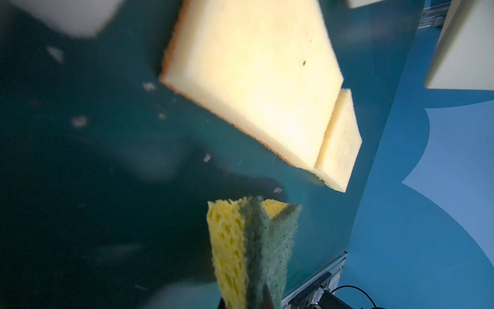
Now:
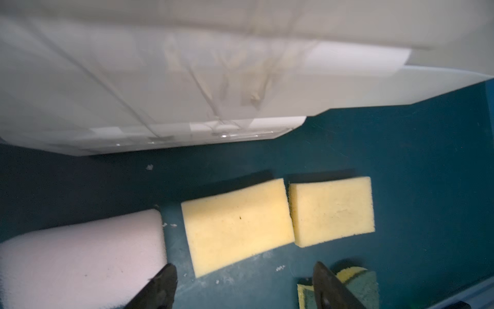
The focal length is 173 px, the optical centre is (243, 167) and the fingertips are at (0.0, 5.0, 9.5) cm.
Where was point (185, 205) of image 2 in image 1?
out of view
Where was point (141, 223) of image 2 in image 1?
out of view
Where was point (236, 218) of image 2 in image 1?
[300, 57]
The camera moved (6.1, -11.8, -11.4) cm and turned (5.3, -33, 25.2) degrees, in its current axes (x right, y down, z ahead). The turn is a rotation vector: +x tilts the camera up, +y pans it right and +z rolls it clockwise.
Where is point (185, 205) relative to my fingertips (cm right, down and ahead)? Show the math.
Match in image 1: out of view, so can't triangulate
Depth ≈ 16.9 cm
Right of the camera ≈ -5.6 cm
Down from the camera ≈ 3.4 cm
From the fingertips = (right, down, depth) - fingertips = (-5.6, 3.4, 16.9) - (0.0, 5.0, 9.5) = (-5.6, -1.6, 7.4) cm
Would the fingertips close on that exact spot? no
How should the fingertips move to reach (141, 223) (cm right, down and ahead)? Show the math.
Match in image 1: out of view, so can't triangulate
Depth ≈ 15.5 cm
Right of the camera ≈ -9.1 cm
Down from the camera ≈ 4.6 cm
From the fingertips = (right, down, depth) - fingertips = (-9.1, 4.6, 15.5) - (0.0, 5.0, 9.5) = (-9.1, -0.4, 6.0) cm
Would the fingertips close on that exact spot? no
